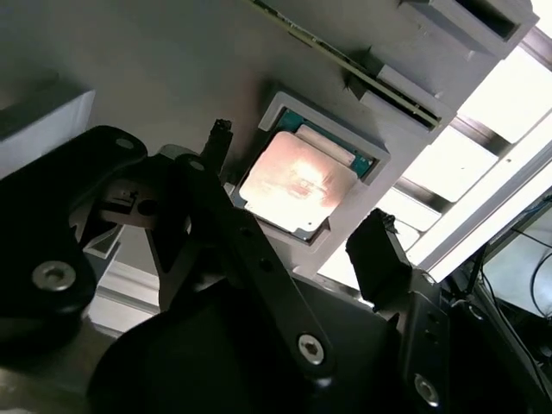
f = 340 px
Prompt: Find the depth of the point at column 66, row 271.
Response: 6.0 centimeters.

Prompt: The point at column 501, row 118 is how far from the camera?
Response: 15.8 centimeters.

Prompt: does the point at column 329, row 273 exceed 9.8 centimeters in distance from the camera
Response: Yep.

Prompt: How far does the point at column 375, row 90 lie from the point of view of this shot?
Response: 12.4 centimeters.

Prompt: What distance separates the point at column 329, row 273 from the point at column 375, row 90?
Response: 12.3 centimeters.

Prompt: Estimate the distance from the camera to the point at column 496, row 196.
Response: 18.2 centimeters.

